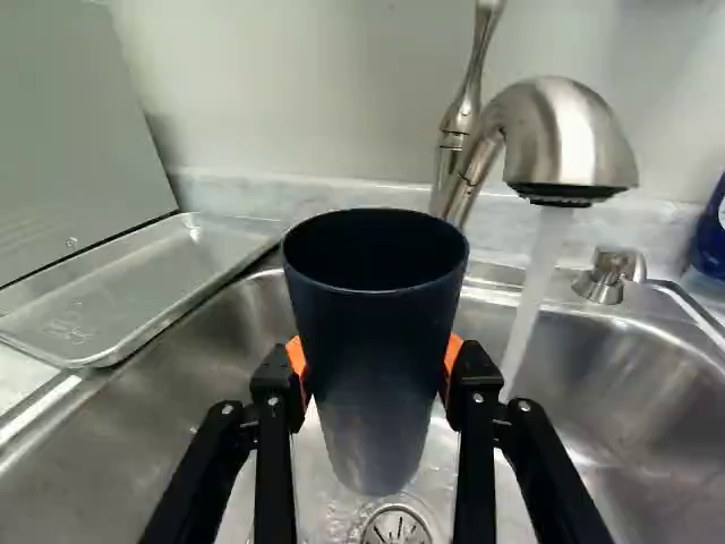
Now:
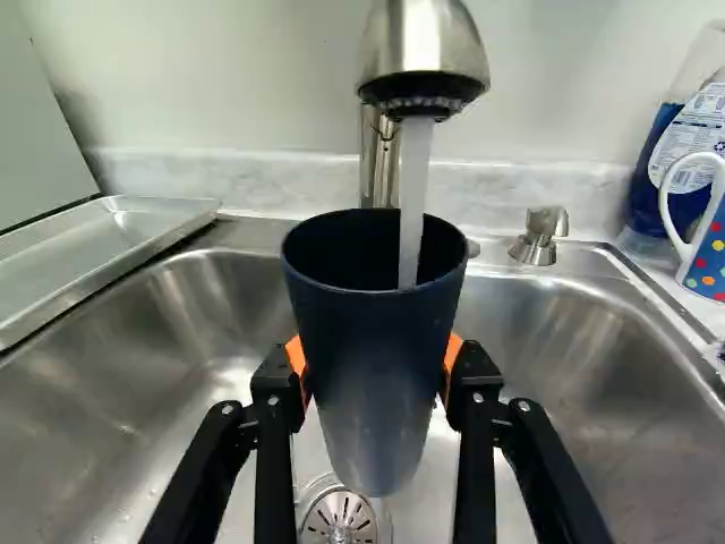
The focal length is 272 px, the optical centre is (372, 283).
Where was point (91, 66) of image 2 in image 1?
[179, 95]
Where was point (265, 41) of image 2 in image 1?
[344, 80]
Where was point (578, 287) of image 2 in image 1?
[645, 328]
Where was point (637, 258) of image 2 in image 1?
[702, 300]
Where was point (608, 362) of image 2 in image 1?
[678, 407]
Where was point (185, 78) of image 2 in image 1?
[265, 111]
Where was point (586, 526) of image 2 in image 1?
on the gripper
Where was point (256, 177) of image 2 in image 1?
[322, 201]
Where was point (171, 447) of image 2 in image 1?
hidden
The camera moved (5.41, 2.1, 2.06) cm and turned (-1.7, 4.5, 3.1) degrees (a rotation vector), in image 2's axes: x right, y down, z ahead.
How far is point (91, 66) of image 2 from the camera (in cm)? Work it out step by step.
Match in image 1: (179, 95)
Lens distortion: too large to triangulate
Depth ≈ 39.7 cm
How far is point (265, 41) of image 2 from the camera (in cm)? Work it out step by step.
Match in image 1: (344, 80)
Lens distortion: small
Without the rotation = (344, 80) rotated by (1.7, -4.5, -3.1) degrees = (310, 67)
Parallax in x = 310 - 265 = 45 px
Pixels from centre = 310 - 372 = -62 px
Depth = (focal length · move right - pixels from centre · move ahead) / parallax = (272 · 5.41 - (-62) · 2.06) / 45 = (1471.52 - (-127.72)) / 45 = 1599.24 / 45 = 35.5 cm
